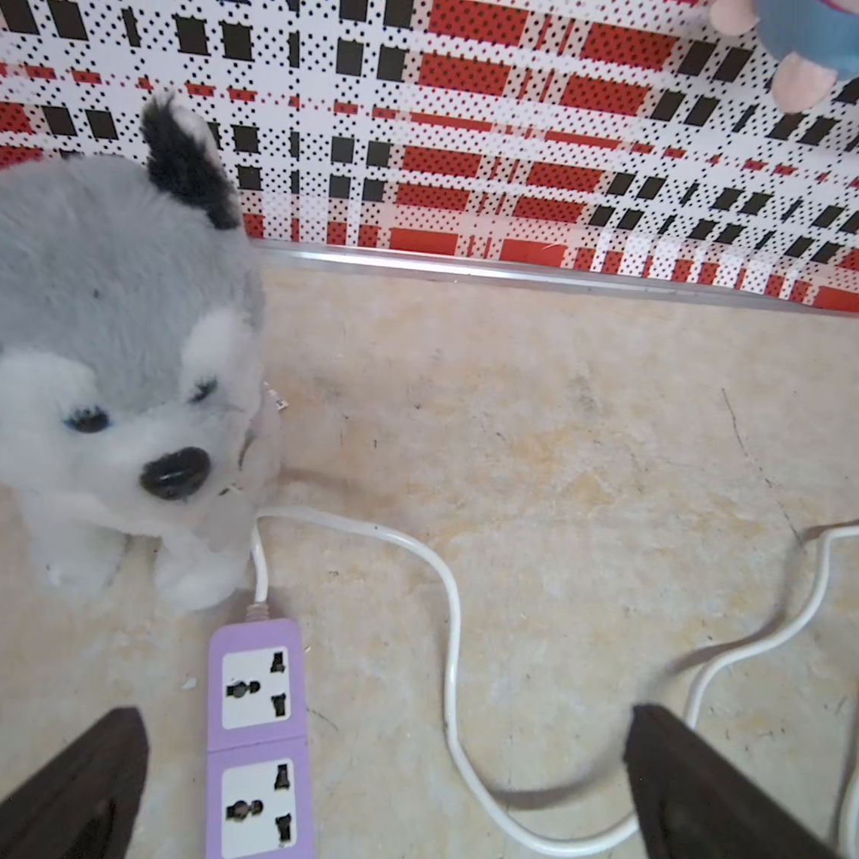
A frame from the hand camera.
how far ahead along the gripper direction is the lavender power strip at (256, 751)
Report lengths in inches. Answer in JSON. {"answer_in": 3.9}
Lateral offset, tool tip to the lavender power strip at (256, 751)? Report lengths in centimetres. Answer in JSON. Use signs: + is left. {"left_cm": 6.3}
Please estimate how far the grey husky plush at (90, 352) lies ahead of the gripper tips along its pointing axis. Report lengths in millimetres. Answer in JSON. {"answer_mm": 75}
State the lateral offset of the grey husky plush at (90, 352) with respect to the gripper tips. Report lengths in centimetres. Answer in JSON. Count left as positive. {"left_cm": 8.2}
